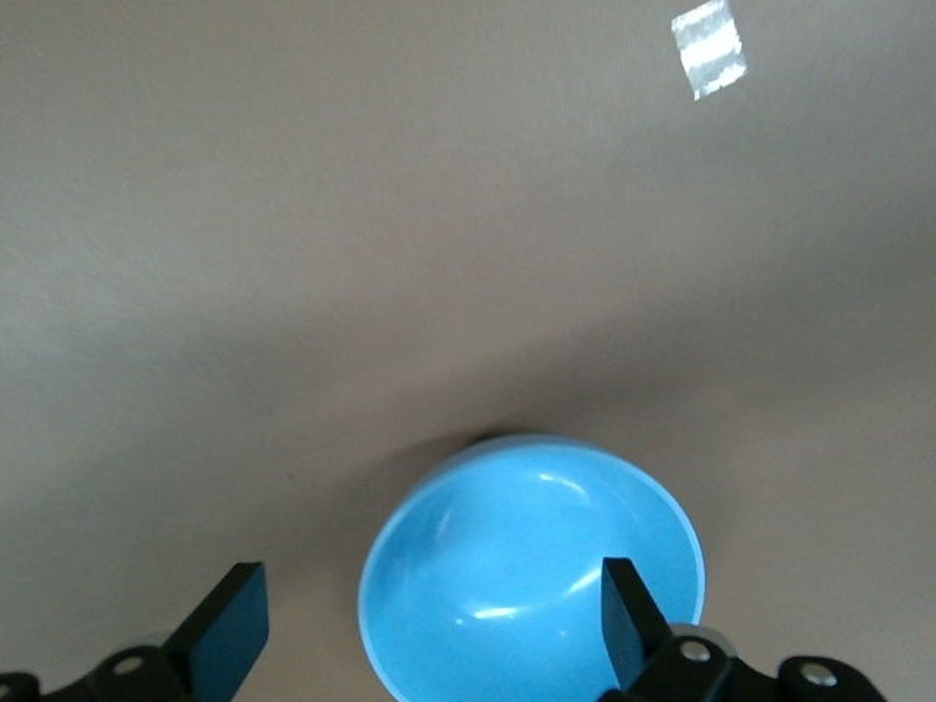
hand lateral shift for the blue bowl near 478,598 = right: 1.3 cm
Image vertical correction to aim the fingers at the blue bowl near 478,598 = down
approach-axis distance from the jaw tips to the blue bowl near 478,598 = 9.4 cm
